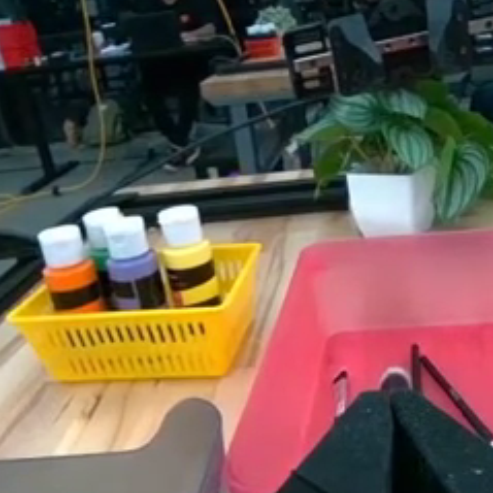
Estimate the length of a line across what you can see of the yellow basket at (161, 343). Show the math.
Physical size ≈ 15.5 cm
Opposite edges: (35, 352), (254, 302)
Size in the image = sqrt((254 - 35)^2 + (352 - 302)^2) = 225 px
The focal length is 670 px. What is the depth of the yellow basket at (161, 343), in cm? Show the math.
Distance = focal length * physical size / size in the image = 670 * 15.5 / 225 = 46.2 cm
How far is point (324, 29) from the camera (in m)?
0.527
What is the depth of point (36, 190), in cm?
445.3
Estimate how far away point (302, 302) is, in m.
0.434
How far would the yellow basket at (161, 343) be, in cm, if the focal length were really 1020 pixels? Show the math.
Distance = focal length * physical size / size in the image = 1020 * 15.5 / 225 = 70.3 cm
